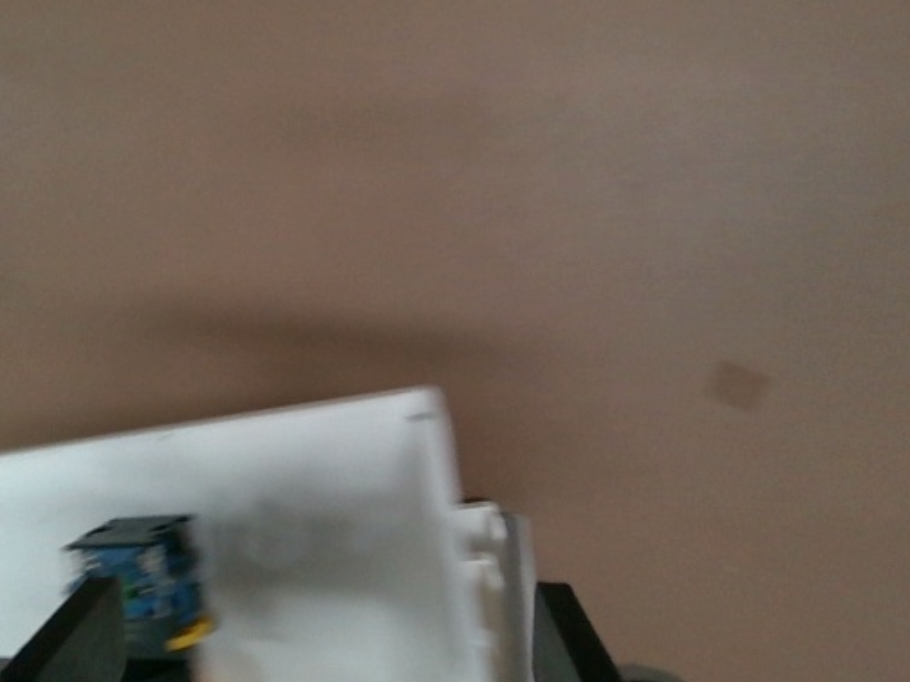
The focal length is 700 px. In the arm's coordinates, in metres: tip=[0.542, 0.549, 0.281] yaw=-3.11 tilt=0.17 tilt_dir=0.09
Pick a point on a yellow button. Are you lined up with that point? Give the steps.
Yellow button: at (190, 634)
Where the gripper would land: (385, 484)
Offset right in the picture: about -0.066 m
Offset up in the picture: about -0.050 m
Picture right, in the arm's axes = (cos(yaw), sin(yaw)) = (cos(-3.11), sin(-3.11)) = (-1.000, -0.032)
Picture up, in the arm's axes = (-sin(yaw), cos(yaw)) = (0.032, -1.000)
Move = offset right * picture right + offset up * picture up = -0.066 * (-1.000, -0.032) + (-0.050) * (0.032, -1.000) = (0.064, 0.052) m
New position = tip + move = (0.542, 0.549) + (0.064, 0.052) = (0.606, 0.601) m
Length of the move = sqrt(0.064^2 + 0.052^2) = 0.082 m
Lined up (within 0.02 m)? 0.082 >= 0.02, so no
